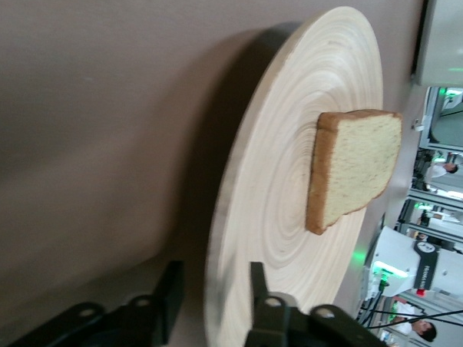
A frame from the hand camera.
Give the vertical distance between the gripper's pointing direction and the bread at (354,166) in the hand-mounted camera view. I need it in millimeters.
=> 52 mm up
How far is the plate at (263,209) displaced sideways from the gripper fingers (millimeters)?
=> 29 mm to the right
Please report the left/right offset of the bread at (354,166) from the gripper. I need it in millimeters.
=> 120 mm to the right
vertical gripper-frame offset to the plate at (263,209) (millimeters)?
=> 30 mm up
